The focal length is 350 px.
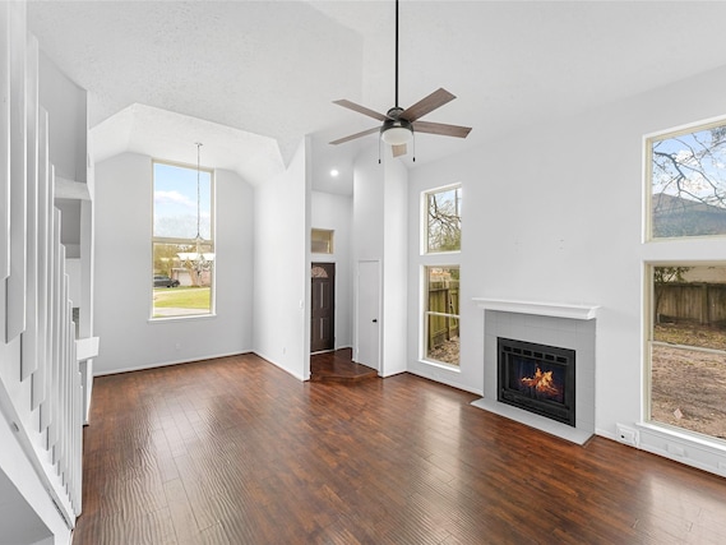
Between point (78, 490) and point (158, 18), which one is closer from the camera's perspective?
point (78, 490)

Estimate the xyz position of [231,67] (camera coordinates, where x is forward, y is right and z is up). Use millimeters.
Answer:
(3966, -1470, 2308)

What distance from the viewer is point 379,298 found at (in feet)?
19.6

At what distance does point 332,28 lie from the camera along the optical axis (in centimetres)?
353

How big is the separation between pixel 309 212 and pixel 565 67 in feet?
12.5

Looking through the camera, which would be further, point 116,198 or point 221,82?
point 116,198

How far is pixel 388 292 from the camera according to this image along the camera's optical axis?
5945mm

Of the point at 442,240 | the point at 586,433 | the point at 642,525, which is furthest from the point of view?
the point at 442,240

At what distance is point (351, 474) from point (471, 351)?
107 inches

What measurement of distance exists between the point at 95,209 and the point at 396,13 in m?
5.71

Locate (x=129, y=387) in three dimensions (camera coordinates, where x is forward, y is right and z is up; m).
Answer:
(5.44, -3.57, -1.76)

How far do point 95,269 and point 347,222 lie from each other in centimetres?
476

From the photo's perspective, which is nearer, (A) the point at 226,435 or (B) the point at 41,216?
(B) the point at 41,216

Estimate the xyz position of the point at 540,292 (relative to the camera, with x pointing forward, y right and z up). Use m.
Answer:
(4.34, 2.23, -0.26)

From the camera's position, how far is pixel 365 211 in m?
6.28

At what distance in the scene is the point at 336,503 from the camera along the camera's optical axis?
2759 millimetres

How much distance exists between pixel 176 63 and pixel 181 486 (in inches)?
163

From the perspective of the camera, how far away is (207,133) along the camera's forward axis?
5388 mm

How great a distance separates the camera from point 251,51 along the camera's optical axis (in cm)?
379

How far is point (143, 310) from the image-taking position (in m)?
6.38

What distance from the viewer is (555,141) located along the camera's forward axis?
13.8 ft

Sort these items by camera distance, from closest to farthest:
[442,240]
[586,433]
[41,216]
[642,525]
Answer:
[41,216] < [642,525] < [586,433] < [442,240]

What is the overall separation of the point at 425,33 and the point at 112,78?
3.31m
